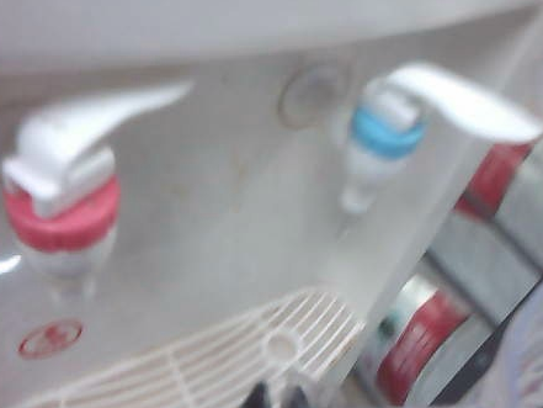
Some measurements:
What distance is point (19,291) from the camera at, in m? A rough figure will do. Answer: Roughly 0.23 meters
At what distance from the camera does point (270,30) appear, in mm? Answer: Roughly 134 millimeters
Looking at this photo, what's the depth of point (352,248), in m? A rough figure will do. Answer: Roughly 0.33 meters
